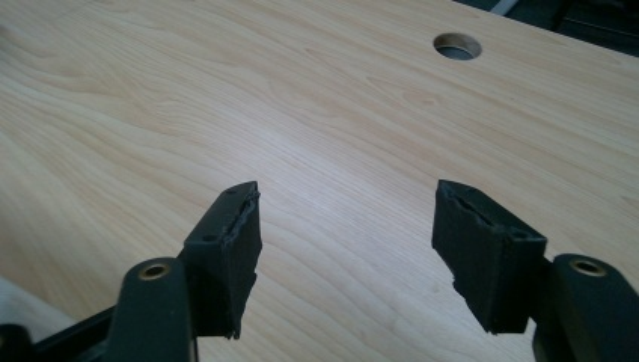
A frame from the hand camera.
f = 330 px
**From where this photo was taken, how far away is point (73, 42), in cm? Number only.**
35.1

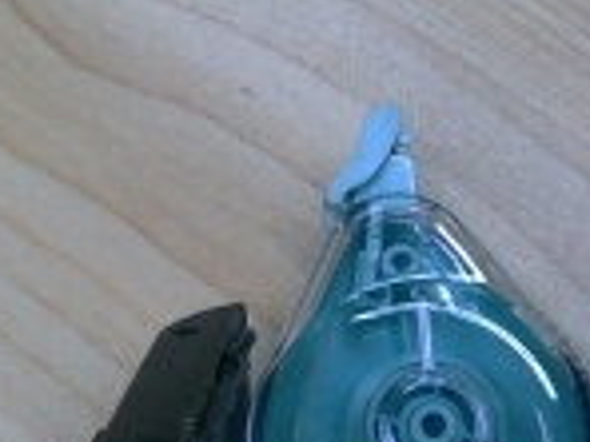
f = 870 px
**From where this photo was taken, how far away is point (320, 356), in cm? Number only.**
8.3

